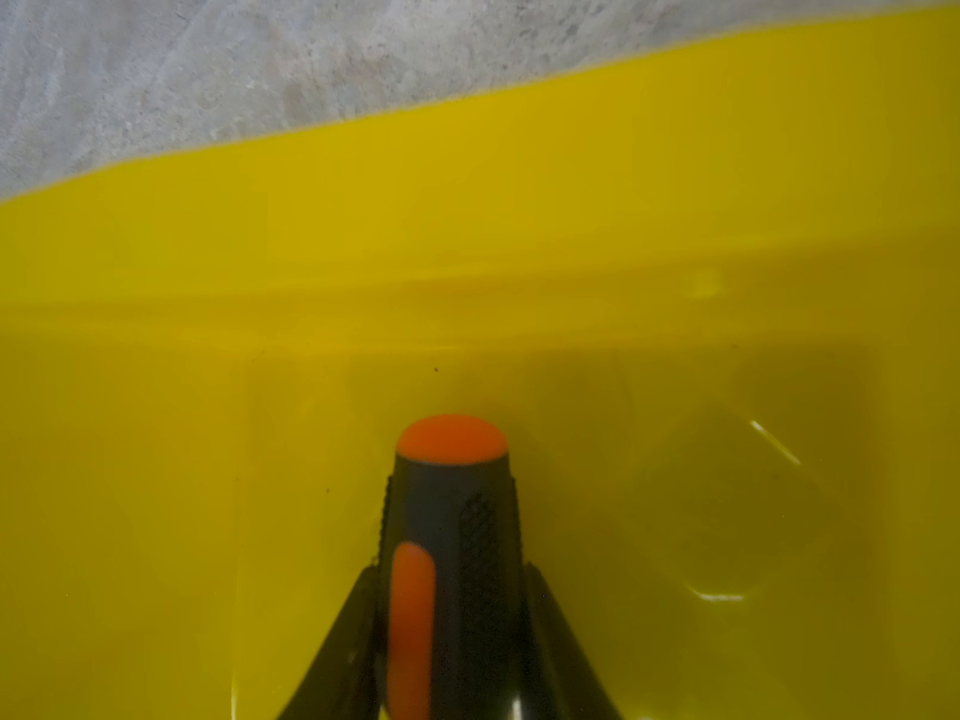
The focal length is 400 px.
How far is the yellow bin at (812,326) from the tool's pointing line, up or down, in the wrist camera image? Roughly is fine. up: 57mm
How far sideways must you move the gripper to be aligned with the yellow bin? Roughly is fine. right: 72mm
